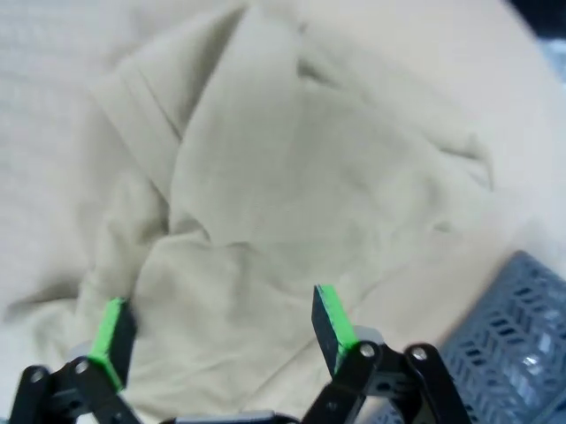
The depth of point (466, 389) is 21 centimeters.
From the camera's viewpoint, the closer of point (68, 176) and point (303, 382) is point (68, 176).
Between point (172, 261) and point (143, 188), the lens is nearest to point (172, 261).
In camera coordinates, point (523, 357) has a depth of 18 centimeters.
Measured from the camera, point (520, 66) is 16 centimeters away.
